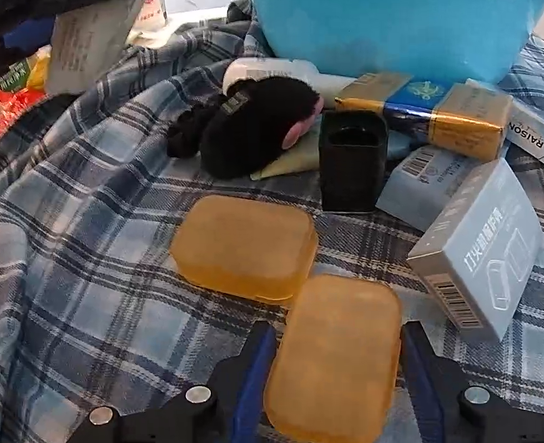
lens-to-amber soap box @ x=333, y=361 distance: 10 centimeters
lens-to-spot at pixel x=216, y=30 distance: 28 centimeters
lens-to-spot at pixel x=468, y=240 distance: 10 centimeters
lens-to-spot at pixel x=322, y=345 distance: 10 centimeters
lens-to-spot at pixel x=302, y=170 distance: 18 centimeters
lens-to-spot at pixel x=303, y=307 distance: 11 centimeters
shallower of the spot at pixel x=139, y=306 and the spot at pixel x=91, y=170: The spot at pixel x=139, y=306
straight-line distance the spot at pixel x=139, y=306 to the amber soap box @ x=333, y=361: 9 centimeters
